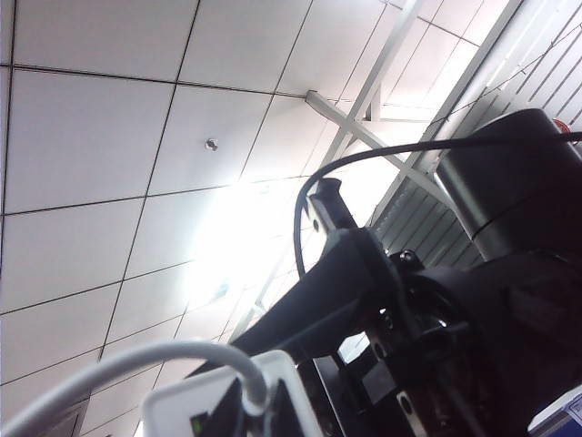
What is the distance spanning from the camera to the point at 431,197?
1.870 meters

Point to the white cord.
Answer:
(117, 370)

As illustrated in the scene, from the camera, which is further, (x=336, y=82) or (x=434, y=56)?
(x=434, y=56)

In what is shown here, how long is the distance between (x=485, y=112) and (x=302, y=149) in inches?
42.02

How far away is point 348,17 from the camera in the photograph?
1968 mm

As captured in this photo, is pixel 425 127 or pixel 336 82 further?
pixel 425 127

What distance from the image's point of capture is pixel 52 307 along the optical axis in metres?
1.927

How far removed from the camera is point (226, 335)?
11.463ft

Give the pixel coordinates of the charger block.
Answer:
(214,405)

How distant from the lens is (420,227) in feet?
6.301

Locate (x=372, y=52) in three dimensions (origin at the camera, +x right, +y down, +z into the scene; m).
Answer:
(0.403, -0.918, 2.275)

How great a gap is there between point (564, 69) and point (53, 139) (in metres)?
1.812

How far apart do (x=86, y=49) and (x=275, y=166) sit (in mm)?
1215

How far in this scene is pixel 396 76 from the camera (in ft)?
8.163

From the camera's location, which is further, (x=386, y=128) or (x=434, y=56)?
(x=434, y=56)

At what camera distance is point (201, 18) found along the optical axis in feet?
4.846

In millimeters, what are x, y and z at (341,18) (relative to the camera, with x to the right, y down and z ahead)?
(199, -939, 1939)

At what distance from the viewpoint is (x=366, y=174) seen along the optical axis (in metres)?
3.106

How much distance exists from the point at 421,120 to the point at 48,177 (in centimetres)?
214.5
